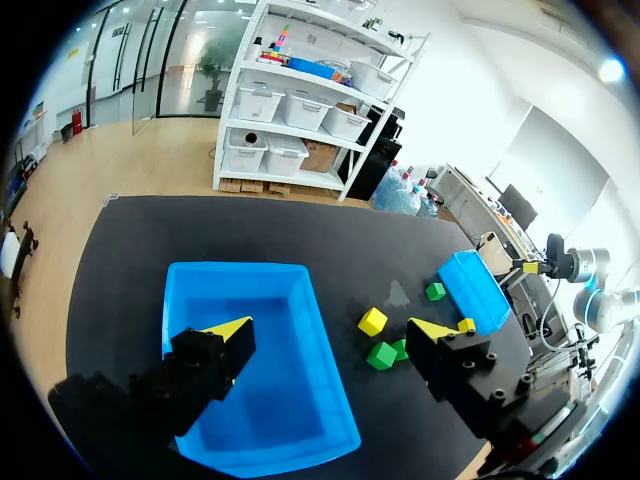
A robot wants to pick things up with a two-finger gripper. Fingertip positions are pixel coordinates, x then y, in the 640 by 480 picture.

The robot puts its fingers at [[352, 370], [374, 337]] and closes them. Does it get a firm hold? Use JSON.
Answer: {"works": false, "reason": "finger_hits_object"}

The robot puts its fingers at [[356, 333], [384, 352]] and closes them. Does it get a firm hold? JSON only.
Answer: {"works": false, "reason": "misses"}

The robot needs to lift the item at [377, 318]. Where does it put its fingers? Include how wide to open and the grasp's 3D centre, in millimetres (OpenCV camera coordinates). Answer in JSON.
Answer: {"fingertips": [[356, 313], [381, 333]], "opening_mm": 53, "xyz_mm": [63, 127, 315]}

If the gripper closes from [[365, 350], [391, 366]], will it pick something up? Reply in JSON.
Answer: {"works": true}

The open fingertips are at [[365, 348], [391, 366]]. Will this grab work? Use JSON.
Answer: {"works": true}

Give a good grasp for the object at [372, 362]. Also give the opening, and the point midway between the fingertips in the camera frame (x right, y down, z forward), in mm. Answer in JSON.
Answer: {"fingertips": [[364, 342], [394, 368]], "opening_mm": 66, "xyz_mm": [76, 170, 282]}

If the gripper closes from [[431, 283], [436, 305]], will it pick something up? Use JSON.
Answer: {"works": true}

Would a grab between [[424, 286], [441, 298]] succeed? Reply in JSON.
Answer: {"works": true}

